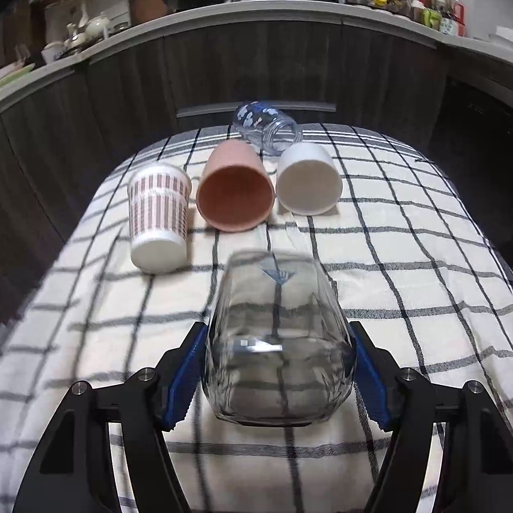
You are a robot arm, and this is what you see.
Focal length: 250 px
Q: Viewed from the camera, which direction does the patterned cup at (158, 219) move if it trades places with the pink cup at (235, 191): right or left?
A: Right
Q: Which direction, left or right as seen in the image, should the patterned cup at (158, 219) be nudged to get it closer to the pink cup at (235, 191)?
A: Right
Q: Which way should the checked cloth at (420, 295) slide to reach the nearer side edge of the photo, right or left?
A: Right
